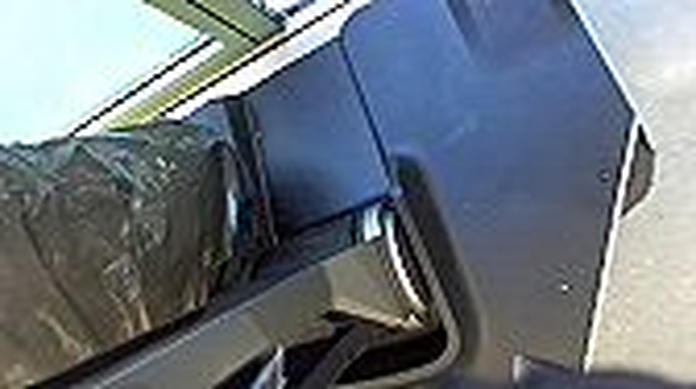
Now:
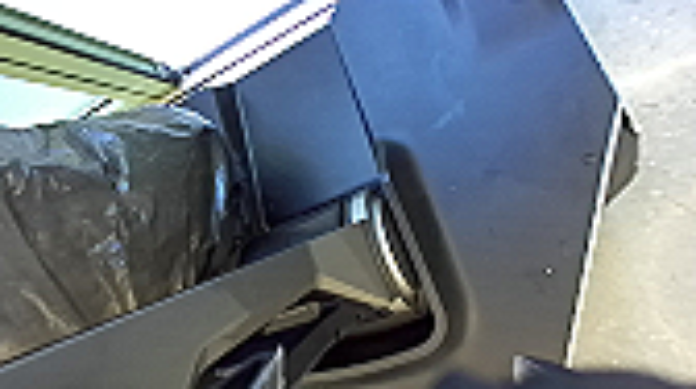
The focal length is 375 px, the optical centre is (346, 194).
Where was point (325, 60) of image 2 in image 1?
[334, 71]
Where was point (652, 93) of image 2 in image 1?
[664, 104]
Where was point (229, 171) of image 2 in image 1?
[242, 187]
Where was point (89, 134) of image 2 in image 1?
[101, 151]
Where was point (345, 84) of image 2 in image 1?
[357, 100]
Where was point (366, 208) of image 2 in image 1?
[379, 224]
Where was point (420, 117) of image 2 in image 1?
[432, 131]
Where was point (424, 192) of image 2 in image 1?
[436, 207]
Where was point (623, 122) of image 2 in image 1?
[640, 138]
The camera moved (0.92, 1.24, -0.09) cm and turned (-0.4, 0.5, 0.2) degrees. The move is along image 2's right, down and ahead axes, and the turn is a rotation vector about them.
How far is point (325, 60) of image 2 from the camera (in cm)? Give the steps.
Match in image 1: (334, 71)
Lens distortion: small
With the camera's turn undone = (334, 71) rotated by (0.4, -0.5, -0.2) degrees = (330, 68)
Shift in y = 68 − 60 = 8 px, too small to triangulate
Depth by eye ≈ 50.0 cm
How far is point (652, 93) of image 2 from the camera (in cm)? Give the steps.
Match in image 1: (664, 104)
Lens distortion: small
With the camera's turn undone = (664, 104) rotated by (0.4, -0.5, -0.2) degrees = (659, 101)
Shift in y = 101 − 93 = 8 px, too small to triangulate
Depth by eye ≈ 55.8 cm
